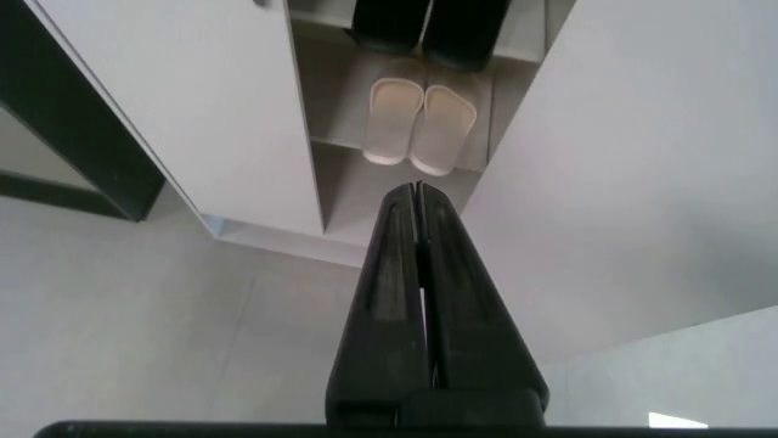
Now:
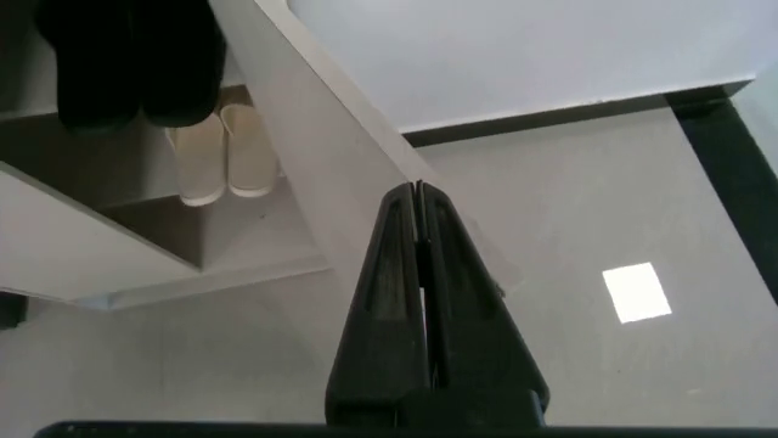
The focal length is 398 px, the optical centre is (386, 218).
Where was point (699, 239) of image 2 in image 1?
out of view
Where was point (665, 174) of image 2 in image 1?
out of view
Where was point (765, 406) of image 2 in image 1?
out of view
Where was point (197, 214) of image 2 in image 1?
[337, 181]
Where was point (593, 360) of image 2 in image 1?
out of view
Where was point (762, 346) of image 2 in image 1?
out of view
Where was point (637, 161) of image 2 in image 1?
out of view
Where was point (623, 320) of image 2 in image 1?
out of view
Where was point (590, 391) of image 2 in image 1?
out of view
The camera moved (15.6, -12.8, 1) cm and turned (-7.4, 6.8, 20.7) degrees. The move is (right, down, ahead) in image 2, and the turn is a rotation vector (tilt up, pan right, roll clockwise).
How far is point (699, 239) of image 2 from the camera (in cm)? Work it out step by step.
In image 1: out of view, so can't triangulate
Estimated depth ≈ 99.8 cm
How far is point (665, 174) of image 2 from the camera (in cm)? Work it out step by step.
In image 1: out of view, so can't triangulate
Estimated depth ≈ 103.7 cm
